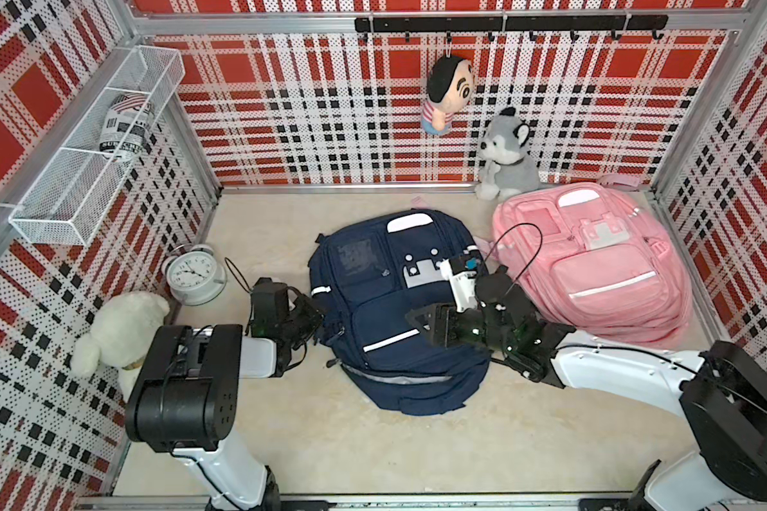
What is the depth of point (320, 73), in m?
1.030
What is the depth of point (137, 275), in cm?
95.3
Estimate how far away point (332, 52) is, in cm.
98.7
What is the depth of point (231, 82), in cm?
104.4
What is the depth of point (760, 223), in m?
0.919
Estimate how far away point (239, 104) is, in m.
1.087
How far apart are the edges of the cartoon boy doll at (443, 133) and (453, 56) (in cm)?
15.4
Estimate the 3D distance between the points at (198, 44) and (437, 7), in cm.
49.3
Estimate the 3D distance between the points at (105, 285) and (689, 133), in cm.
127.8
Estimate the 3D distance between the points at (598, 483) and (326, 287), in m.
0.628
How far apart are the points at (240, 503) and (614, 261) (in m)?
0.842
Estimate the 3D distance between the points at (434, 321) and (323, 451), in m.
0.321
